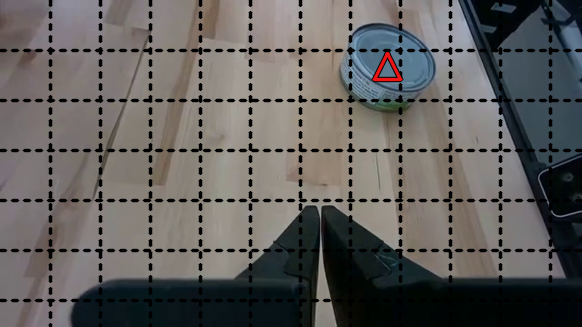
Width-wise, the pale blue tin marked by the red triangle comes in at 79mm.
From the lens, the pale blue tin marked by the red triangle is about 264mm away.
